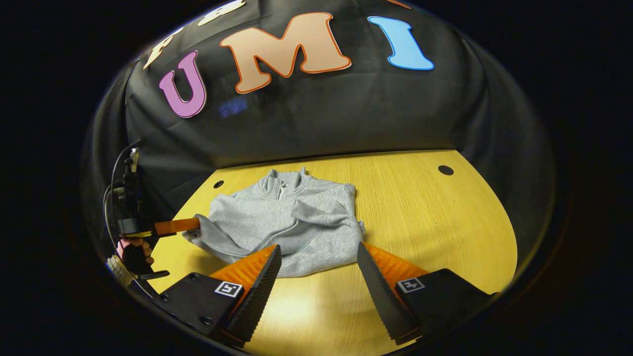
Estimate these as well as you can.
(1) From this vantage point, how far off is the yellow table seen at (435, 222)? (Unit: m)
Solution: Roughly 0.256 m.
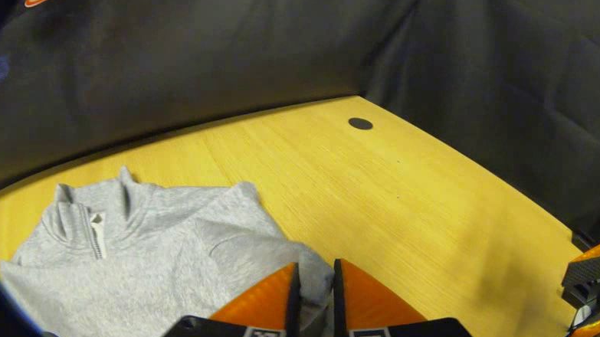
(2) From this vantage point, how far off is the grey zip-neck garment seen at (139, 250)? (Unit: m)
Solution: Roughly 0.175 m.
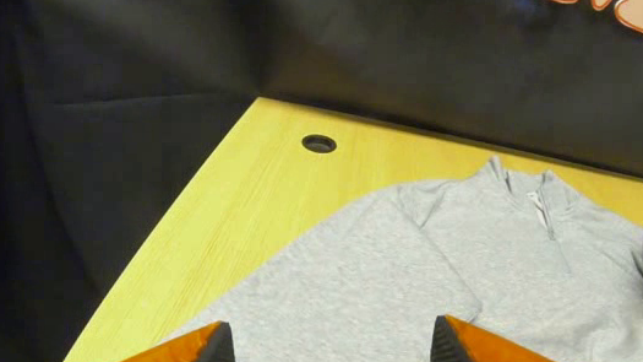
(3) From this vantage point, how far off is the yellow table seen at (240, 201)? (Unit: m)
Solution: Roughly 0.475 m.
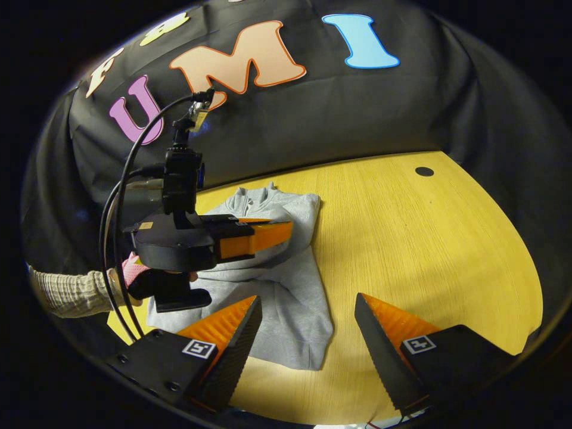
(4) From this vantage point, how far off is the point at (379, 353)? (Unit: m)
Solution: Roughly 0.069 m.
